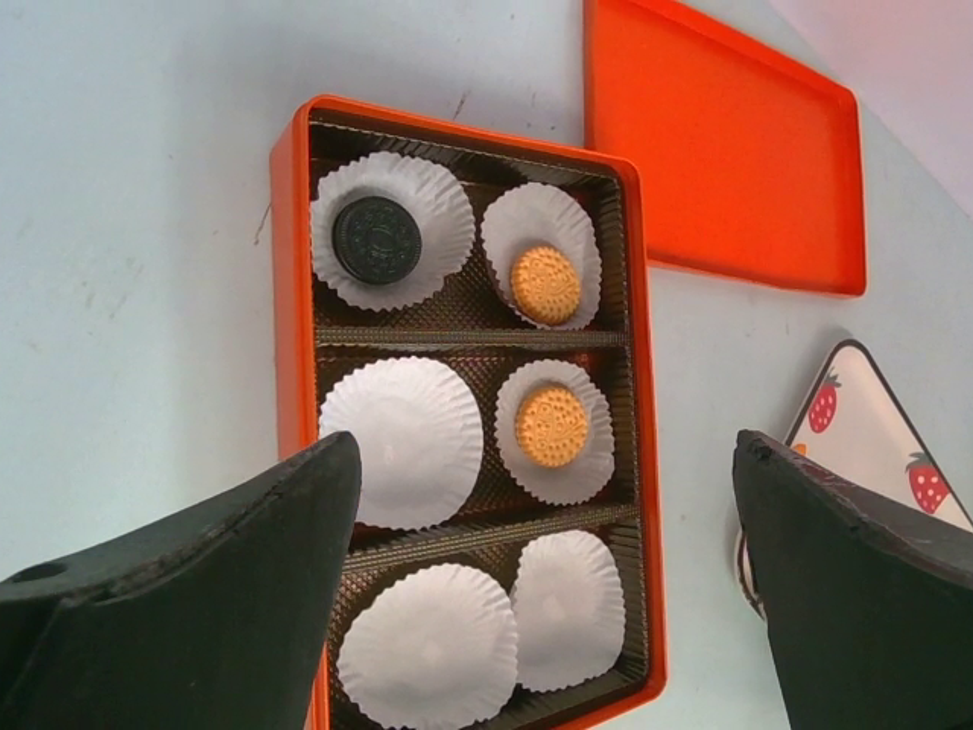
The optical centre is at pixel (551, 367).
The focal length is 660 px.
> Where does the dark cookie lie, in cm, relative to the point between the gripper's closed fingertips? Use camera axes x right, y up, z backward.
(-9.0, 9.0, -19.2)
